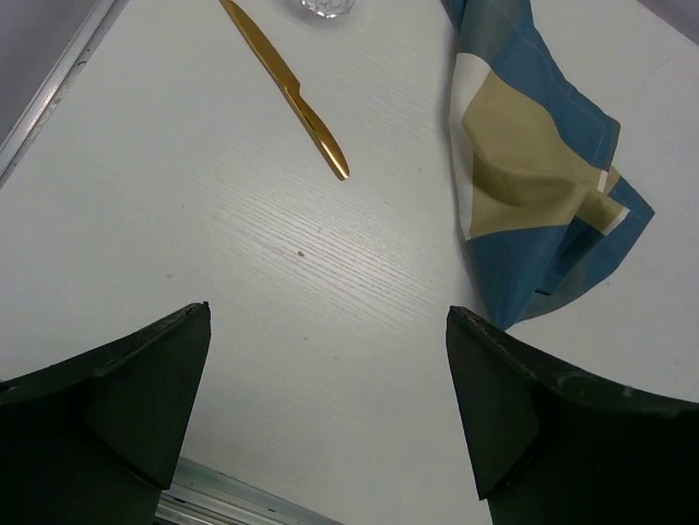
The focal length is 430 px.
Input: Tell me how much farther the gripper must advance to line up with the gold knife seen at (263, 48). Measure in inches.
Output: 13.8 inches.
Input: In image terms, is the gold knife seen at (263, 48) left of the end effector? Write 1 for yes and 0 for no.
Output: 1
